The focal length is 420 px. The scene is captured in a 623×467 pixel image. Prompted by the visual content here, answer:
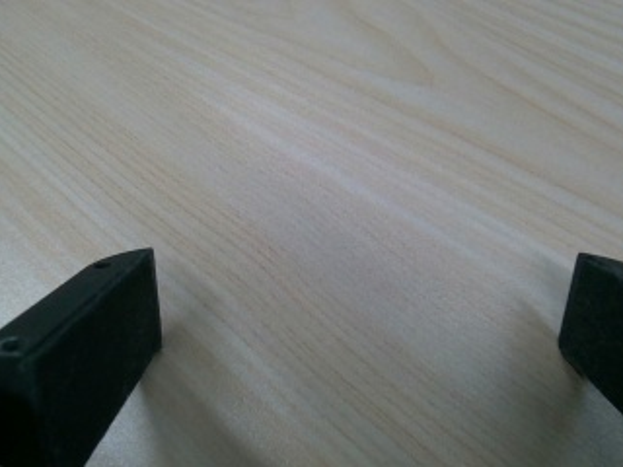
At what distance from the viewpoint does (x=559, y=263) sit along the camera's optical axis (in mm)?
106

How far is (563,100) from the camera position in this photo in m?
0.13

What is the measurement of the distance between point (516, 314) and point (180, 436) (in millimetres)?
81

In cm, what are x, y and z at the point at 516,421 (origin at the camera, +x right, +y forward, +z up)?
(4.4, 9.0, -4.0)

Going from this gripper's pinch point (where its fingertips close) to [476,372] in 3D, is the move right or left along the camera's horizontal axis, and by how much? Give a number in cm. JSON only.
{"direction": "right", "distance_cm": 2.7}

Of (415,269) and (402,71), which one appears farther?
(402,71)

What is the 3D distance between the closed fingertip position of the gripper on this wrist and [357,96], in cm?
5.3

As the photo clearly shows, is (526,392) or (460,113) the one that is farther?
(460,113)

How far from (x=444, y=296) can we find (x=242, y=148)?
0.07 meters

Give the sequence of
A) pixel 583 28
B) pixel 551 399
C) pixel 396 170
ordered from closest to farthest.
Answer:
pixel 551 399
pixel 396 170
pixel 583 28

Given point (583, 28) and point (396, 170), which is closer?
point (396, 170)

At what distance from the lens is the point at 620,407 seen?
0.230 ft

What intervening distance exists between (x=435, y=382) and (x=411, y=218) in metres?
0.04

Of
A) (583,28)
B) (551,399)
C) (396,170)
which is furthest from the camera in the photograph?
(583,28)

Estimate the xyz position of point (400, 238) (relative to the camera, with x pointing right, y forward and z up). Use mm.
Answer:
(23, 109, -1)

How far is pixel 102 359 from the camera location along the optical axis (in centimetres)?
6.5

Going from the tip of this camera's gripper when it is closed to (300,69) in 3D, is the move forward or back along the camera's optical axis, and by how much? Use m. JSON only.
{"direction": "forward", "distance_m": 0.025}

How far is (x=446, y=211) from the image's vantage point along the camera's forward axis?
113mm

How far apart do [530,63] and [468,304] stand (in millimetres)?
89

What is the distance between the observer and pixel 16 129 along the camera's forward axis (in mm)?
127

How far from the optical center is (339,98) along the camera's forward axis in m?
0.13

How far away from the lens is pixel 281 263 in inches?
4.19

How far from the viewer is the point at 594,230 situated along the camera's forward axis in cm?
11.0

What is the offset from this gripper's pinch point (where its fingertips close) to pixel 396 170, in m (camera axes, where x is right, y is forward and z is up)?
(0.014, 0.007, 0.024)

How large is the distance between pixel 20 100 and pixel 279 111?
8.1 cm

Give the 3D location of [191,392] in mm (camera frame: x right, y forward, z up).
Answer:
(-26, 93, -35)

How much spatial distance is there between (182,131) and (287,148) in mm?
32
